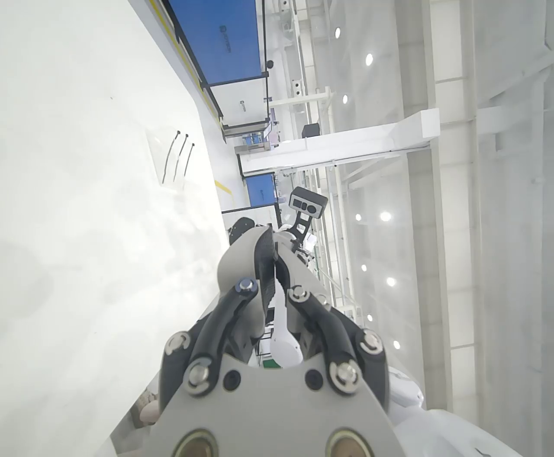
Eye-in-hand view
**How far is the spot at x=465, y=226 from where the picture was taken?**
2.78 m

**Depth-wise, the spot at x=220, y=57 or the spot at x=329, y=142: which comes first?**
The spot at x=220, y=57

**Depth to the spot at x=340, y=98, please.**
4.46 m

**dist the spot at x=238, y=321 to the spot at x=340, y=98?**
5.72 m

